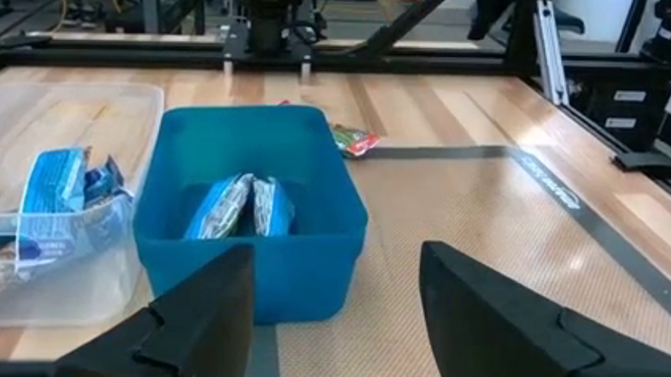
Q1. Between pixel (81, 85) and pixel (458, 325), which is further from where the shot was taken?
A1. Pixel (81, 85)

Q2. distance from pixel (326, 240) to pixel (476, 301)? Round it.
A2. Around 18 cm

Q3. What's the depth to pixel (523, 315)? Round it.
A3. Around 7 cm

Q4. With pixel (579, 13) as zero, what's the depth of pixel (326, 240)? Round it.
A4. Around -325 cm

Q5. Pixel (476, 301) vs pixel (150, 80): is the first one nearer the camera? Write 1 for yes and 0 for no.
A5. 1

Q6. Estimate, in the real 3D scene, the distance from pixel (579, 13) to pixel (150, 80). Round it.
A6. Around 355 cm

